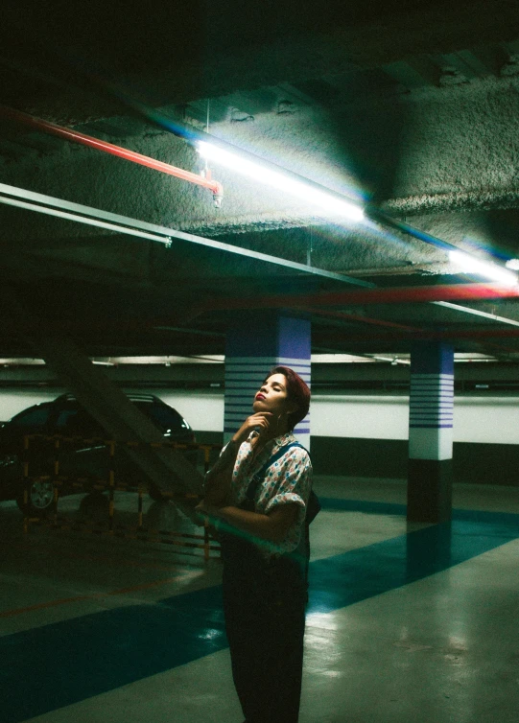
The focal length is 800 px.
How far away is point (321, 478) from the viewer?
71.5 ft

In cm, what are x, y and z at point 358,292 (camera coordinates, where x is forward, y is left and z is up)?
(879, -108, 75)

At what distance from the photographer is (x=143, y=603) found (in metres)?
7.87

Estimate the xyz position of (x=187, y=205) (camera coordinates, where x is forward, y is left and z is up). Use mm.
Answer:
(6031, 540, 1169)

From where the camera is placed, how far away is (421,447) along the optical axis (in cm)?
1477

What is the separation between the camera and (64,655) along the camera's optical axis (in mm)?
6125

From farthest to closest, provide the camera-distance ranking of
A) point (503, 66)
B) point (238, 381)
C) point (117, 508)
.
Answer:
point (117, 508)
point (238, 381)
point (503, 66)

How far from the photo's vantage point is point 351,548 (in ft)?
36.5

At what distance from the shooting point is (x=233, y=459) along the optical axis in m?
3.41

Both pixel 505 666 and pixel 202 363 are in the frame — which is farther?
pixel 202 363

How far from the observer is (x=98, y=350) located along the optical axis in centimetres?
1973

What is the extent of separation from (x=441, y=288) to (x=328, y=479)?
43.7ft

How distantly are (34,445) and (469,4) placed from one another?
38.0 feet

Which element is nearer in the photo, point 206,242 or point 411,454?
point 206,242

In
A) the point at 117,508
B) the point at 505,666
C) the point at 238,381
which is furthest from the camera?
the point at 117,508

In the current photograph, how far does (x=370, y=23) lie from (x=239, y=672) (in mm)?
2549

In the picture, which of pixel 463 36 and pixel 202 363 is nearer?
pixel 463 36

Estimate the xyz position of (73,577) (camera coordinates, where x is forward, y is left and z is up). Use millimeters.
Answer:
(8984, 2080, -2417)

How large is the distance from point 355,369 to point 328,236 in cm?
1468

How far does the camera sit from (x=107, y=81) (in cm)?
310

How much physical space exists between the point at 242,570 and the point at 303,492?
400mm

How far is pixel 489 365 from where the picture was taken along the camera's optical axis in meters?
20.4

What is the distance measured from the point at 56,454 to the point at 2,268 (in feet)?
11.0
